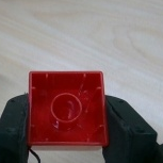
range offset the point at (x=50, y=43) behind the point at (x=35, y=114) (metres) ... 0.11
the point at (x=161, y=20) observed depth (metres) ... 0.22
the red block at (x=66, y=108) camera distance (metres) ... 0.10
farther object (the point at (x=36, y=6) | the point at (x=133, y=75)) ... point at (x=36, y=6)
